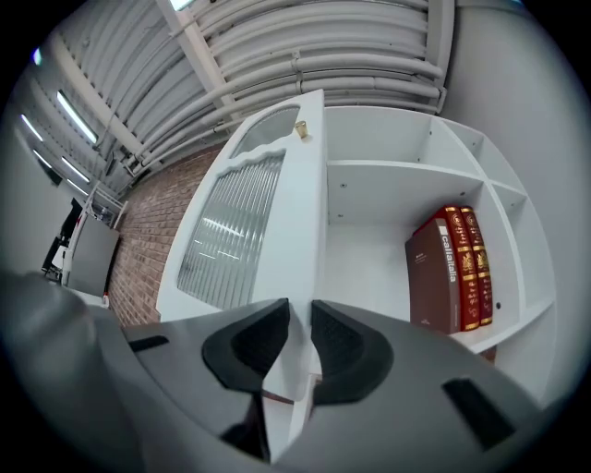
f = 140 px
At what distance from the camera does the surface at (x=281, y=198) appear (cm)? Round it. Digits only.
15
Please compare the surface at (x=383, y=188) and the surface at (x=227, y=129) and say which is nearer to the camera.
surface at (x=383, y=188)
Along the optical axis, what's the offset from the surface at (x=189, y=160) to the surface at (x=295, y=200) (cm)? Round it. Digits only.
-106
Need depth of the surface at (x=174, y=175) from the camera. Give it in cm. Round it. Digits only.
115
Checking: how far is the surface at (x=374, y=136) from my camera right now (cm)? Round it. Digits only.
42
